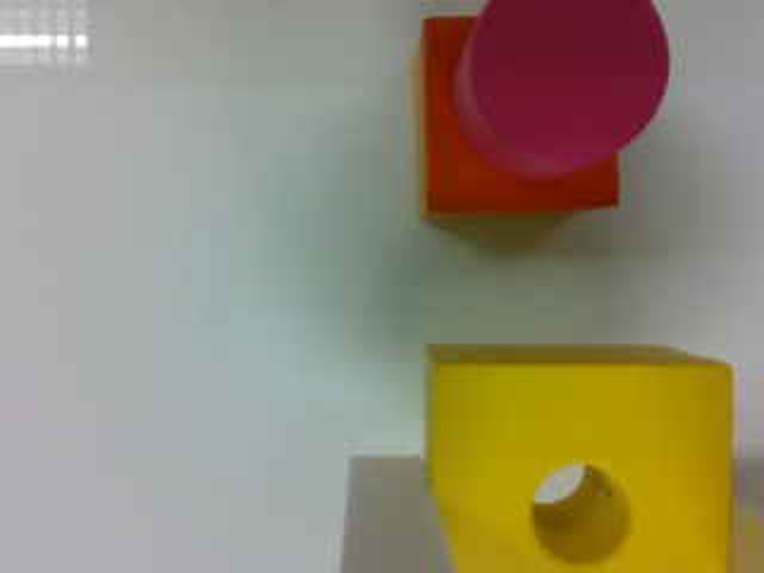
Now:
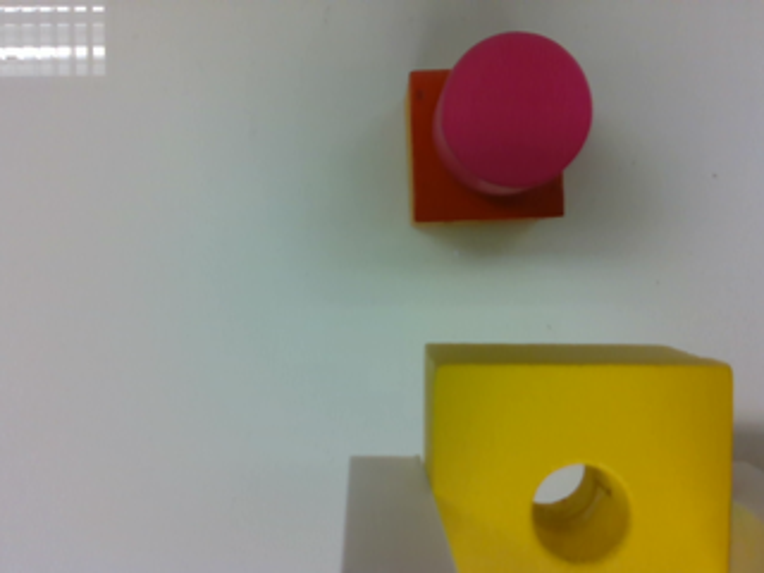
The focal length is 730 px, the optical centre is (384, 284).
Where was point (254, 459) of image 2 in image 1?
[224, 500]
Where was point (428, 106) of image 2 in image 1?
[448, 62]
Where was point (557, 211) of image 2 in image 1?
[610, 199]
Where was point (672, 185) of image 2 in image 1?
[744, 171]
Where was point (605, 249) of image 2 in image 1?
[660, 249]
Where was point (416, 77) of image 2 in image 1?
[432, 25]
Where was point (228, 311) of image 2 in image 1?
[194, 318]
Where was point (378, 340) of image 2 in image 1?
[378, 356]
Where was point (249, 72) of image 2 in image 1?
[224, 23]
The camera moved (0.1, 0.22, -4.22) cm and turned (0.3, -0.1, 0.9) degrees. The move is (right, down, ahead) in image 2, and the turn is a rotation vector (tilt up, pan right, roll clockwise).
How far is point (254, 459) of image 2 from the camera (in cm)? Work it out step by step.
Same point in image 1: (224, 500)
Lens distortion: small
Corrected for the turn = (224, 500) rotated by (-0.3, 0.1, -0.9) degrees = (229, 507)
Shift in y = 507 - 459 = 48 px
Pixels from centre = 507 - 284 = 223 px
Depth = (focal length * move down - pixels from centre * move ahead) / shift = (730 * 0.22 - 223 * (-4.22)) / 48 = (160.6 - (-941.06)) / 48 = 1101.66 / 48 = 23.0 cm
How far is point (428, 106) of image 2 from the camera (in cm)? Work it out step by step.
Same point in image 1: (448, 62)
Lens distortion: small
Corrected for the turn = (448, 62) rotated by (-0.3, 0.1, -0.9) degrees = (446, 65)
Shift in y = 65 - 106 = -41 px
Pixels from centre = 65 - 284 = -219 px
Depth = (focal length * move down - pixels from centre * move ahead) / shift = (730 * 0.22 - (-219) * (-4.22)) / (-41) = (160.6 - 924.18) / (-41) = -763.58 / (-41) = 18.6 cm
